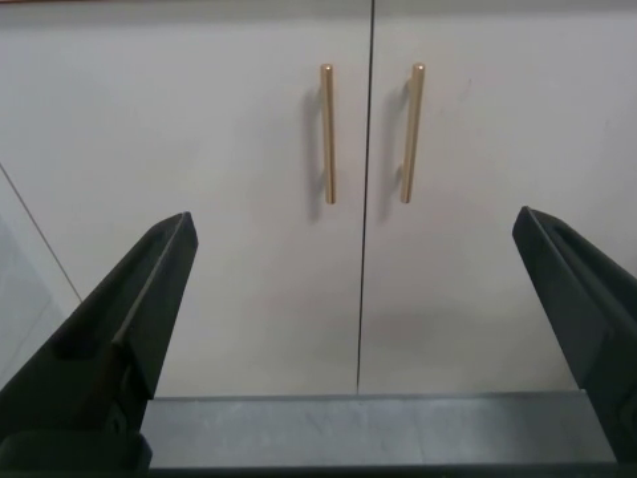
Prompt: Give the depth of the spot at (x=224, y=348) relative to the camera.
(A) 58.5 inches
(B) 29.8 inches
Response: B

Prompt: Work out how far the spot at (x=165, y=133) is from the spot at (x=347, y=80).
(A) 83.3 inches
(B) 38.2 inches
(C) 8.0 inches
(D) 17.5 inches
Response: C

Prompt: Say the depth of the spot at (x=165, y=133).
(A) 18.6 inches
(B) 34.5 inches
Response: A

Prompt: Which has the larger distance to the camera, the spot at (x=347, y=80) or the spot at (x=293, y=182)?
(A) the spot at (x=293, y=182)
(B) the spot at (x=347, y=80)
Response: A

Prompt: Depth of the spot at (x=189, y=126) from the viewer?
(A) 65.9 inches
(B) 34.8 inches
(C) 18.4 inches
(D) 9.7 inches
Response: C

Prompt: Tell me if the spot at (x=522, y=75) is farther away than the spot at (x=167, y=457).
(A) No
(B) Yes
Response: A

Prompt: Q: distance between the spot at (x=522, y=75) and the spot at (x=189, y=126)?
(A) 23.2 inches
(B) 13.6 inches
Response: B

